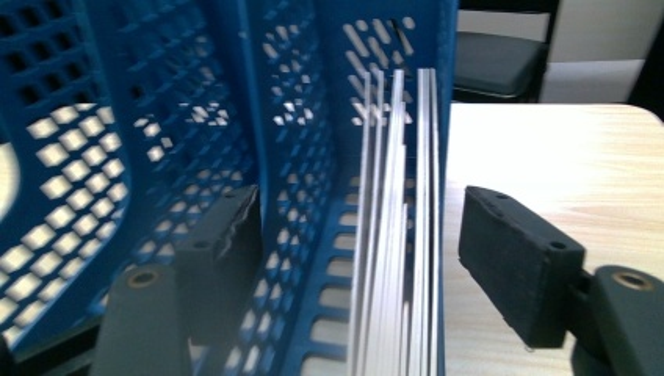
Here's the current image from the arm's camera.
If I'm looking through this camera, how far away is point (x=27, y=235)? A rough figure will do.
22 centimeters or so.
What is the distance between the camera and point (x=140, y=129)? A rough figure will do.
It's about 19 centimeters away.
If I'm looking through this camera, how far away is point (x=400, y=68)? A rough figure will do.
Point (x=400, y=68) sits about 25 centimeters away.
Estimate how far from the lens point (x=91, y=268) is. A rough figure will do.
I'd say 17 centimeters.
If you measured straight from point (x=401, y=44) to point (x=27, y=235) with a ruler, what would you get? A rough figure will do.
It's about 28 centimeters.
